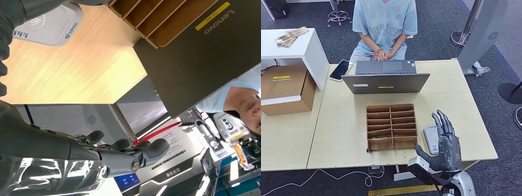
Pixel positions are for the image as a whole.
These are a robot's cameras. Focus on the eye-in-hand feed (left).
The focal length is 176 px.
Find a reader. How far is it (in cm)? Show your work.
Position in the image: (52, 24)
Edges: (29, 41), (82, 15)
Size in the image = sqrt((82 - 29)**2 + (41 - 15)**2) = 59 px
Real size ~ 9.6 cm
Distance from the camera = focal length * real size / size in the image = 176 * 9.6 / 59 = 28.6 cm
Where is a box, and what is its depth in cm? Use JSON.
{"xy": [156, 16], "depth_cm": 26.0}
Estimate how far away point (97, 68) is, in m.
0.498
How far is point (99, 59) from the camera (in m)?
0.468
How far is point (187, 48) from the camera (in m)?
0.372
